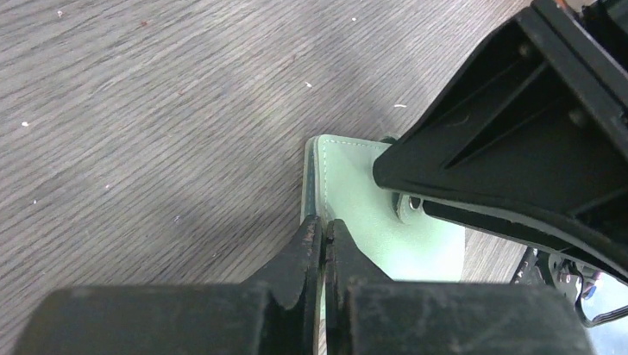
[request] Estimate how far from the lens the spot at 240,73 is. Round it. Tell me briefly.
[reply] Close to 14 cm.
[request] Which has more distance from the camera: the spot at 97,94 or the spot at 589,240? Tell me briefly.
[reply] That would be the spot at 97,94.
[request] Using depth, how far is the spot at 97,94 from the spot at 55,17? Round it. Tell me briefly.
[reply] Around 2 cm.
[request] What's the camera depth reading for the spot at 55,17? Round it. Tell me briefly.
[reply] Approximately 11 cm.
[request] ok so the spot at 6,122 and the spot at 627,154, which one is further away from the camera in this shot
Tell me briefly.
[reply] The spot at 6,122 is further away.
[request] Quick one: depth of the spot at 92,16? Round it. Tell me briefly.
[reply] Depth: 11 cm.
[request] What's the 3D distance the spot at 240,73 to the spot at 627,154? Round it. Tell me briefly.
[reply] About 12 cm, straight-line.
